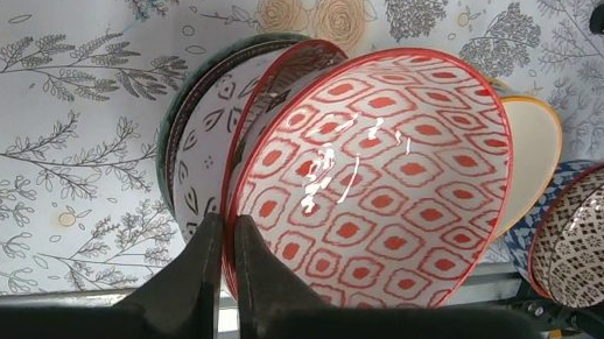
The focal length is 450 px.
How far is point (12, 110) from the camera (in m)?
0.23
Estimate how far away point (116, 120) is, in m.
0.25
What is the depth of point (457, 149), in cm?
18.9
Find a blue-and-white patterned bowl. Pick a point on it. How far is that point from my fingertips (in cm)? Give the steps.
Where the fingertips would meet: at (226, 224), depth ≈ 14.9 cm
Blue-and-white patterned bowl: at (519, 239), depth ≈ 34.0 cm
Forward = object depth - fingertip depth = 34.0 - 14.9 = 19.1 cm
Right of the fingertips ≈ 21.7 cm
Down from the fingertips ≈ 3.6 cm
Straight-line distance = sqrt(forward^2 + right^2 + down^2) = sqrt(19.1^2 + 21.7^2 + 3.6^2) = 29.1 cm
